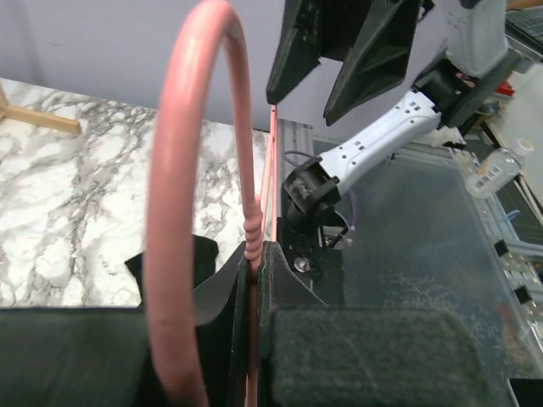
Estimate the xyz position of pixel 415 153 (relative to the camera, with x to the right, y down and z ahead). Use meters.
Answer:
(0.371, -0.143, 0.874)

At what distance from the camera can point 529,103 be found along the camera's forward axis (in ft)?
7.07

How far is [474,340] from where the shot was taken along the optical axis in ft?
1.91

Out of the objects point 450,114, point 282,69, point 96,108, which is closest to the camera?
point 282,69

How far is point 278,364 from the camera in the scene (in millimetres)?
30

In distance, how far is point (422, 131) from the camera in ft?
1.67

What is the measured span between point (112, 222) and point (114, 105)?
308mm

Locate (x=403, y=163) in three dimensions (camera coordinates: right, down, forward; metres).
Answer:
(0.328, -0.114, 0.845)

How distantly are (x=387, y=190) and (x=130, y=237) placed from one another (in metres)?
0.55

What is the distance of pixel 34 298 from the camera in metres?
0.45

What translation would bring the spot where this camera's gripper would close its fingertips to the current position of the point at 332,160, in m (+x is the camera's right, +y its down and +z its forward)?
(0.098, -0.093, 0.378)

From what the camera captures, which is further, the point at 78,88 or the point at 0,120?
the point at 78,88

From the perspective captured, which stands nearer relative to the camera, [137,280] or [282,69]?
[282,69]

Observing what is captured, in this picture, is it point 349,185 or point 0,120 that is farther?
point 0,120

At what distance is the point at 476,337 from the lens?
1.931ft

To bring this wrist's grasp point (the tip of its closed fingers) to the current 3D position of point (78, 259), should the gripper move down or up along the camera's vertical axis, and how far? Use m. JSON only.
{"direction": "down", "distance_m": 0.060}

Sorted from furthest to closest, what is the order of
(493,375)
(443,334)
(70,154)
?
(70,154) → (493,375) → (443,334)

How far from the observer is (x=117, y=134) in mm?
668

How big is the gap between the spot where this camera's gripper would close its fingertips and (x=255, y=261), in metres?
0.03

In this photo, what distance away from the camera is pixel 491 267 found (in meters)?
0.70

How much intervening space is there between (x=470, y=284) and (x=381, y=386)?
2.464 ft

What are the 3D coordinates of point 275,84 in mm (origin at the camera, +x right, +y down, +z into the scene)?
(0, -87, 233)

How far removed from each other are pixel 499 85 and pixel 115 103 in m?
0.72

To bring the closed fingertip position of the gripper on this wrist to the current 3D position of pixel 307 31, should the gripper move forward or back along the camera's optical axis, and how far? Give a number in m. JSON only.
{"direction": "forward", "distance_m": 0.090}

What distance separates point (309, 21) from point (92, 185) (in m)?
0.50

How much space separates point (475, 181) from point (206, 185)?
64.8 cm

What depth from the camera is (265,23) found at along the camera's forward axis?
2.106 ft
